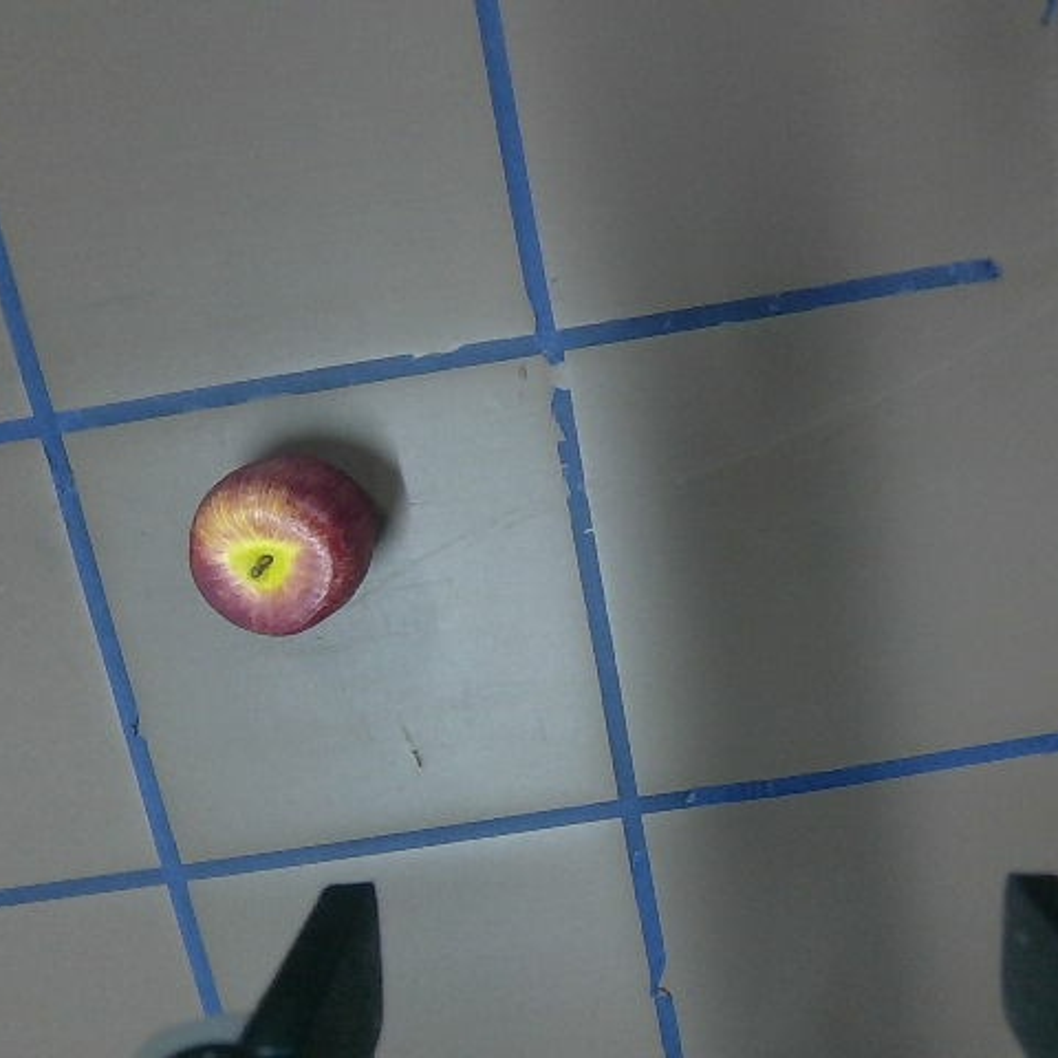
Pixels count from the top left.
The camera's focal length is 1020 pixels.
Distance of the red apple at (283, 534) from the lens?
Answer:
17 in
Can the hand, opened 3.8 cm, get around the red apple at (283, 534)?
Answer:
Nope
